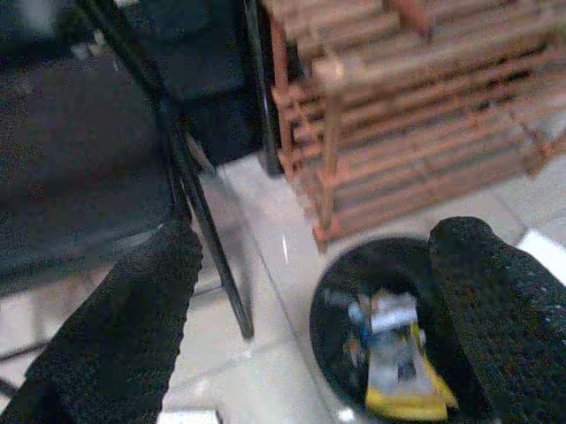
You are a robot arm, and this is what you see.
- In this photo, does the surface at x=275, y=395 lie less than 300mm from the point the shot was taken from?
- no
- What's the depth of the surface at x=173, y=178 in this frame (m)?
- 0.430m or so.
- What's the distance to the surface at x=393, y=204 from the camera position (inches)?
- Around 30.9in.
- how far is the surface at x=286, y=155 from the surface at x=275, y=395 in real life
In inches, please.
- Best guess: 18.7in.
